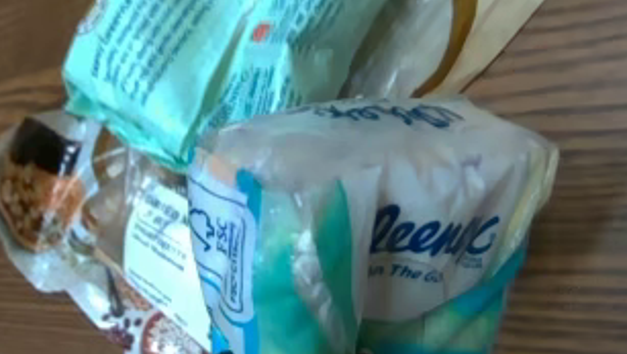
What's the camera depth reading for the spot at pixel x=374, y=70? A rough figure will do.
Around 169 mm
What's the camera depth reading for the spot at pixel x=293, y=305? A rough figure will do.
Around 68 mm
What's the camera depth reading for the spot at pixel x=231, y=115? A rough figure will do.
Around 150 mm
